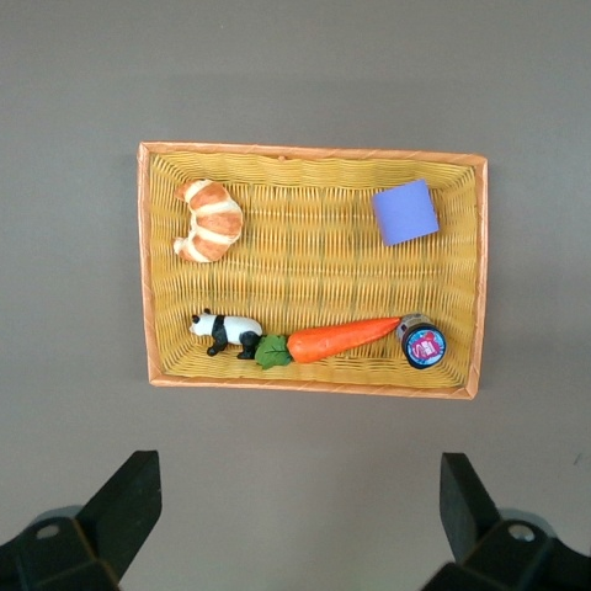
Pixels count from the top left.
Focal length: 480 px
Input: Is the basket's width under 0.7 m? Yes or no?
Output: yes
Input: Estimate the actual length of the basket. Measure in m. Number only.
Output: 0.398
